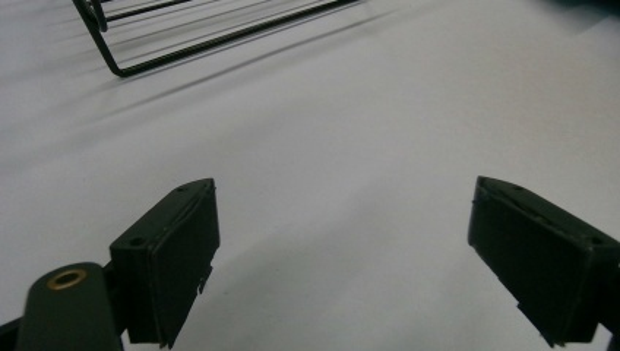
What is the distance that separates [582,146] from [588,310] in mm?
168

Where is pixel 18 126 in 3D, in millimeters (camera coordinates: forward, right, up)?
(155, -143, 24)

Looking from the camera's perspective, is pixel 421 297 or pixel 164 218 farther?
pixel 421 297

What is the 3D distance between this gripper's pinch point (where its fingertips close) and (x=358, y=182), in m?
0.04

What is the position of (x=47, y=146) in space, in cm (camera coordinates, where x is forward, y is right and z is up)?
(15.0, -12.5, 1.4)

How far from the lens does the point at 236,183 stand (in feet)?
0.49

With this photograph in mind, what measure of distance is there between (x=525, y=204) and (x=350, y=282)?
0.07 m

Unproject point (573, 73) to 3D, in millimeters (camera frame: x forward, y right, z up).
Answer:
(230, 192, 74)

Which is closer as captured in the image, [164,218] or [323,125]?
[164,218]

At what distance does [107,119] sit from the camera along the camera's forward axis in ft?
0.53

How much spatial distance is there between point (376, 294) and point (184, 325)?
2.86 inches

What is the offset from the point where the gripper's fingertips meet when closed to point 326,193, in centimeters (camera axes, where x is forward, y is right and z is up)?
(3.7, -0.2, -0.1)

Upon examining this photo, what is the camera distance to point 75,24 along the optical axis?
204mm

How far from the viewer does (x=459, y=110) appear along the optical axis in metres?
0.19

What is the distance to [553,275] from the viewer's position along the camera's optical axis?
67 mm

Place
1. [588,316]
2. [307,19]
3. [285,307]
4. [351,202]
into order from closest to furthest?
[588,316]
[285,307]
[351,202]
[307,19]

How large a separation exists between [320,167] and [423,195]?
5.2 cm

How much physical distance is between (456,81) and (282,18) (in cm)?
12.9

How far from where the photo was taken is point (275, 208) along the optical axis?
143 millimetres

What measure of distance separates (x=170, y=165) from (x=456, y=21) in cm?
24.5

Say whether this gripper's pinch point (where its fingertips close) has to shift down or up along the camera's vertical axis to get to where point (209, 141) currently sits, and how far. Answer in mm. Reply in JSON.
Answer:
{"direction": "up", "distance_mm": 25}

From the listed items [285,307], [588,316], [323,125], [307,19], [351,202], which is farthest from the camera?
[307,19]

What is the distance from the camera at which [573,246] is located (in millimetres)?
63

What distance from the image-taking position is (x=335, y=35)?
0.23m

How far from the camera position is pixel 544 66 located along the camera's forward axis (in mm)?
231

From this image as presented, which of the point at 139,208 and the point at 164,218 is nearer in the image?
the point at 164,218

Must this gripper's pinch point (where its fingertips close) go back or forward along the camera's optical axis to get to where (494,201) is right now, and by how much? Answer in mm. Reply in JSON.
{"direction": "back", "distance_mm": 30}
